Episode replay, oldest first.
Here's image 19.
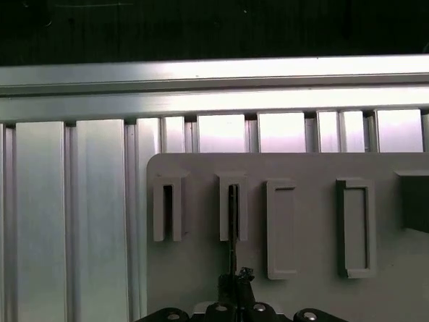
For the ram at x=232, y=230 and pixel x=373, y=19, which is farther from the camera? pixel x=373, y=19
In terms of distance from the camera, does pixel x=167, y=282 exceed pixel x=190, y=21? no
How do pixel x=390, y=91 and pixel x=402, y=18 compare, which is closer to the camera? pixel x=390, y=91
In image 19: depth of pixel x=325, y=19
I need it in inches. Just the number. 41.0
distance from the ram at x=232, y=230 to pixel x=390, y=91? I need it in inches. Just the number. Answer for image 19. 5.6
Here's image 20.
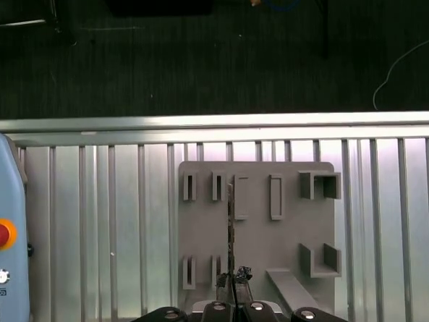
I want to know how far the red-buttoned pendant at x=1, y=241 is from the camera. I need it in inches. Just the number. 12.5
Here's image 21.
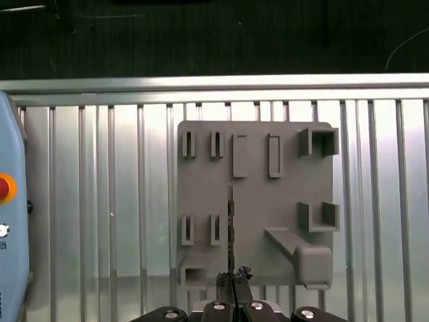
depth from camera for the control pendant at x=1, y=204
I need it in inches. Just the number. 13.1
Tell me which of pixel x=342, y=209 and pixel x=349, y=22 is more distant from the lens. pixel x=349, y=22
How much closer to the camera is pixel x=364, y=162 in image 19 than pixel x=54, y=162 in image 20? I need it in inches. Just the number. 7.9
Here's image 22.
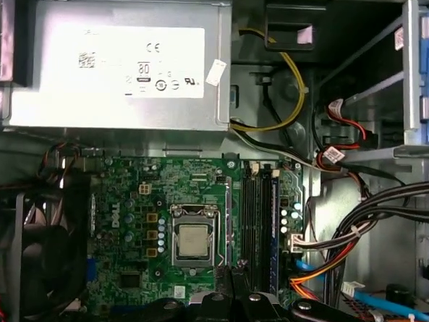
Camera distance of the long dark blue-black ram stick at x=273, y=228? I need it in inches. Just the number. 11.6
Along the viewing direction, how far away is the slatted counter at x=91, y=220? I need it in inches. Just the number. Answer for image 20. 14.9
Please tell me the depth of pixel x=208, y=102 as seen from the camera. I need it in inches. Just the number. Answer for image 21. 15.4
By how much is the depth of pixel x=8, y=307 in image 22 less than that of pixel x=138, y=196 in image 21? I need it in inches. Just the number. 8.7
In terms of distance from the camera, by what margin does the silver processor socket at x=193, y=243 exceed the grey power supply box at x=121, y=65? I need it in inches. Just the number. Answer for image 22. 5.2
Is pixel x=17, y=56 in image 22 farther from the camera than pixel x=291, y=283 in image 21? no
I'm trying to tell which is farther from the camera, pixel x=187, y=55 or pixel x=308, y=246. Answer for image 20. pixel x=187, y=55
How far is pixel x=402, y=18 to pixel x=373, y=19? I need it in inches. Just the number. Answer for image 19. 4.3
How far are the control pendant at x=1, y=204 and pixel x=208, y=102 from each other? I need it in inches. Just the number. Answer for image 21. 11.2
